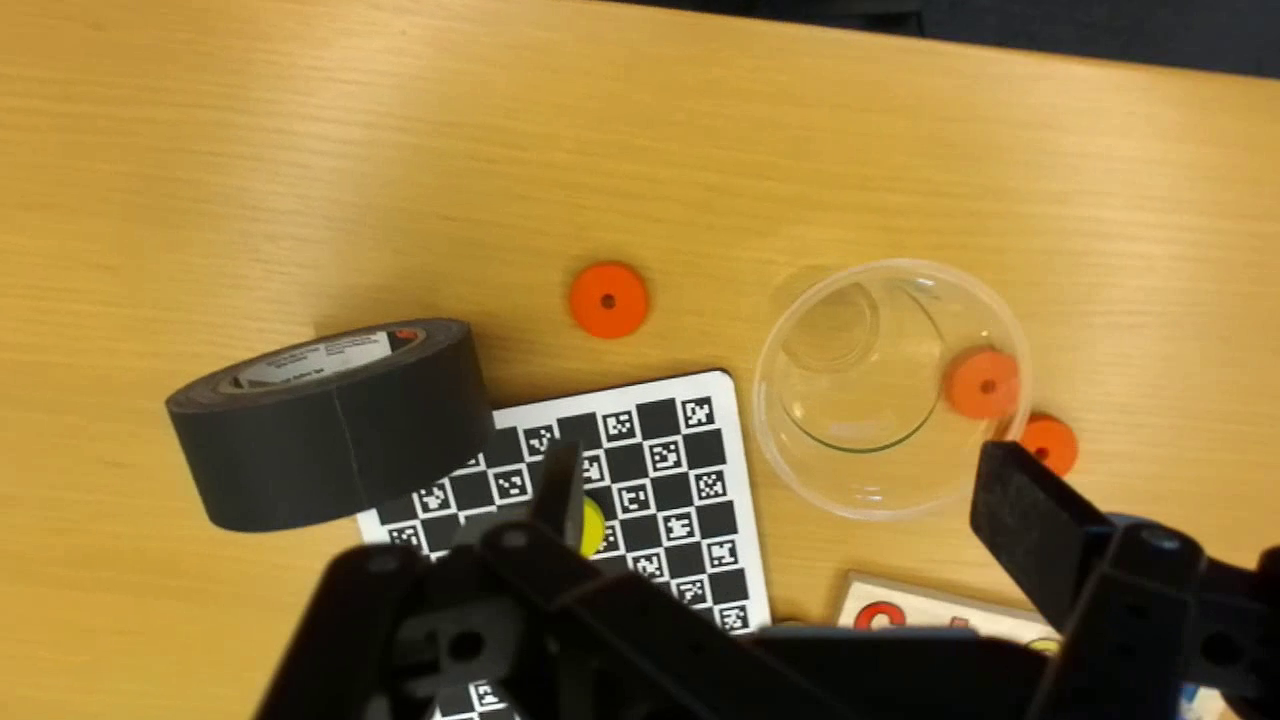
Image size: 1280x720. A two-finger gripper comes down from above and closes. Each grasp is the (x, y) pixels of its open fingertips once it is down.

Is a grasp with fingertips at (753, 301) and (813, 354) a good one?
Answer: Yes

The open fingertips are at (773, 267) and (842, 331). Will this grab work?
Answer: Yes

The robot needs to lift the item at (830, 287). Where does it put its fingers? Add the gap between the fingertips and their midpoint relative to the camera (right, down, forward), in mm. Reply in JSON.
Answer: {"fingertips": [[773, 296], [807, 338]], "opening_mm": 27, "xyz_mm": [71, -22, 353]}

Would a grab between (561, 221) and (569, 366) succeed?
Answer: No

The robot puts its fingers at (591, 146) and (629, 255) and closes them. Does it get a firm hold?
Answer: No

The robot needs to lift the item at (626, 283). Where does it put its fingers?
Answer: [[614, 369], [615, 223]]

